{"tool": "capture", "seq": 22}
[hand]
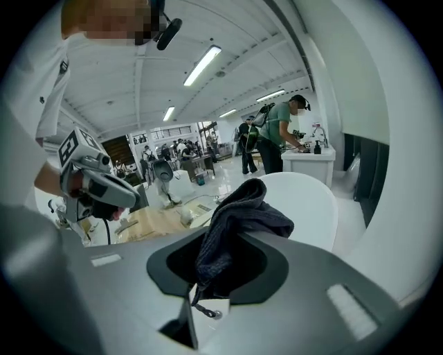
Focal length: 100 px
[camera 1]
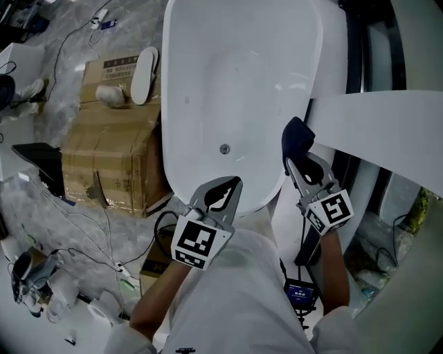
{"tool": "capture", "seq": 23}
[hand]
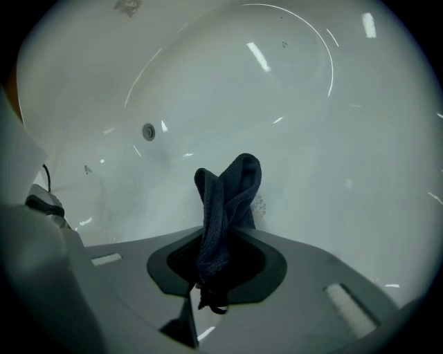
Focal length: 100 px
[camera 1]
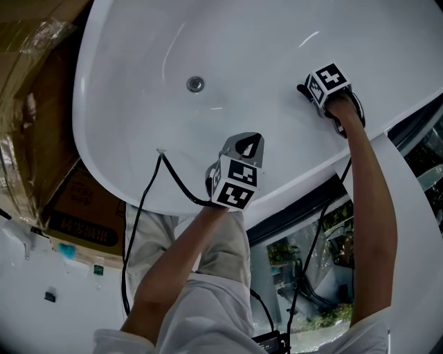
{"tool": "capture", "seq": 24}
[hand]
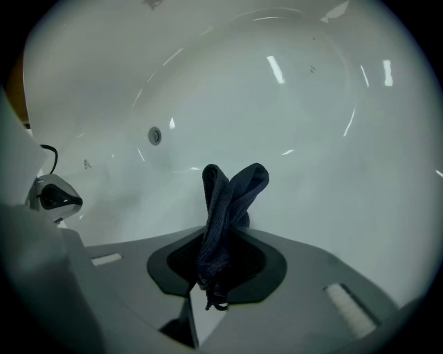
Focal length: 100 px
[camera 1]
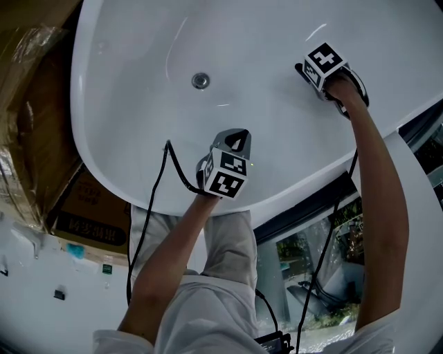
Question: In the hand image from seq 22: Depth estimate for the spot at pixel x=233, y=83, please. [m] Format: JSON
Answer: {"estimate_m": 2.40}

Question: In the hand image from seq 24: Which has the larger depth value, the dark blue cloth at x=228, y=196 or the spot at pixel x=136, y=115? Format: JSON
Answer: {"estimate": "spot at pixel x=136, y=115"}

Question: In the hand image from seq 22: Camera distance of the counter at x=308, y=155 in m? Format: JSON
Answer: {"estimate_m": 0.76}

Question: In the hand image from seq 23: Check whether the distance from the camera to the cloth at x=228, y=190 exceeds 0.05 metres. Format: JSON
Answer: {"estimate": true}

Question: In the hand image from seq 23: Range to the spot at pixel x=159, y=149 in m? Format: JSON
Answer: {"estimate_m": 0.38}

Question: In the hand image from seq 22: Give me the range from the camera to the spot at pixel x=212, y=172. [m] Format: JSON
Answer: {"estimate_m": 3.51}

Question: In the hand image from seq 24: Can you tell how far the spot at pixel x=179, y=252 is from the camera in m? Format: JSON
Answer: {"estimate_m": 0.06}

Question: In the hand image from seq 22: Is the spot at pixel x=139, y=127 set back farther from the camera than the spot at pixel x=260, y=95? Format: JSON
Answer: {"estimate": true}

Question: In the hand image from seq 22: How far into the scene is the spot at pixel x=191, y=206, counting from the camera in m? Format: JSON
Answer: {"estimate_m": 1.08}

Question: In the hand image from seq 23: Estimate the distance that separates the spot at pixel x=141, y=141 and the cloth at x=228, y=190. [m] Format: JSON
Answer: {"estimate_m": 0.47}

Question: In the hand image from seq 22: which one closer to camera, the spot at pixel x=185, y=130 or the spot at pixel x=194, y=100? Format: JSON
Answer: {"estimate": "spot at pixel x=194, y=100"}

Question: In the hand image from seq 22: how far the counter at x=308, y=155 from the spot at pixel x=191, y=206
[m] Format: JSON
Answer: {"estimate_m": 1.24}

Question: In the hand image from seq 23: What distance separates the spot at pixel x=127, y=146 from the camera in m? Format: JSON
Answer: {"estimate_m": 0.35}

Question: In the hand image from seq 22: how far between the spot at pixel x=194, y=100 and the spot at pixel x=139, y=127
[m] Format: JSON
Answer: {"estimate_m": 2.63}

